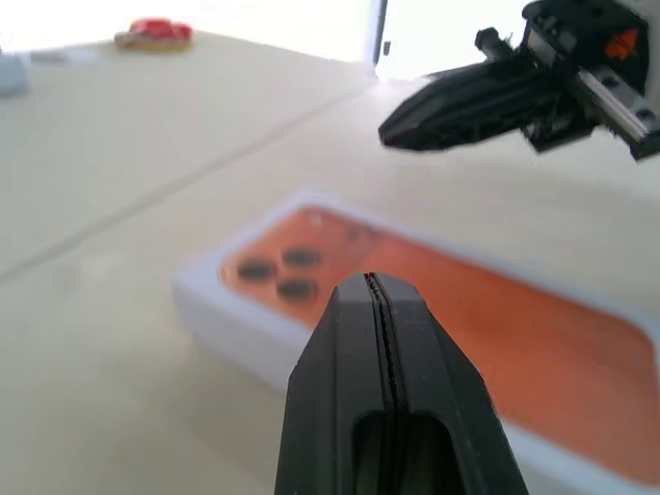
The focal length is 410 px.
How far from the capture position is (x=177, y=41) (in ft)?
2.17

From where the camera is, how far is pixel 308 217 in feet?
0.65

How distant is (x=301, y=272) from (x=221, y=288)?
0.03 m

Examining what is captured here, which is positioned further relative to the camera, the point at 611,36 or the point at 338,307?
the point at 611,36

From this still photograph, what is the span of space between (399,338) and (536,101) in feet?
0.50

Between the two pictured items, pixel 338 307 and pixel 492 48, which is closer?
pixel 338 307

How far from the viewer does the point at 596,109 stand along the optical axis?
0.17m

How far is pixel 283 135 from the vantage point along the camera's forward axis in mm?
407

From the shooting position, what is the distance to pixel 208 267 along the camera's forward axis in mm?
162

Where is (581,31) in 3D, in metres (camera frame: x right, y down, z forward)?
(0.100, -0.086, 0.160)

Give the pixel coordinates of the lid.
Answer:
[528, 342]

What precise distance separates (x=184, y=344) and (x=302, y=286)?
66 mm

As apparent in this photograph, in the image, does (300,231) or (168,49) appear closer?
(300,231)

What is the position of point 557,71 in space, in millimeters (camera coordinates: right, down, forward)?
(97, -75, 172)

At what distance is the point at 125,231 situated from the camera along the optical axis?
254 millimetres

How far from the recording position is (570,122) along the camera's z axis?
7.24 inches

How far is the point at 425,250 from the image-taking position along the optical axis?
0.601 feet

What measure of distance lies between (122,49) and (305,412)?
73.1 centimetres
